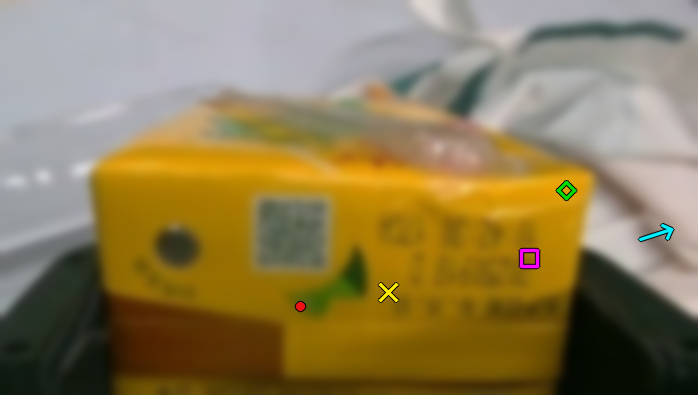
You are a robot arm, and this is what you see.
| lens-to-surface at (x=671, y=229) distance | 39.5 centimetres. |
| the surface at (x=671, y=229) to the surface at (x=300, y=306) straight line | 37.2 centimetres. |
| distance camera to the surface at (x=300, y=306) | 8.0 centimetres. |
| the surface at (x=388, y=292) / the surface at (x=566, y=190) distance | 2.6 centimetres. |
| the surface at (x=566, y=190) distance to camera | 8.1 centimetres. |
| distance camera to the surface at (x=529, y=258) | 8.3 centimetres. |
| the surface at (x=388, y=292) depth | 8.1 centimetres. |
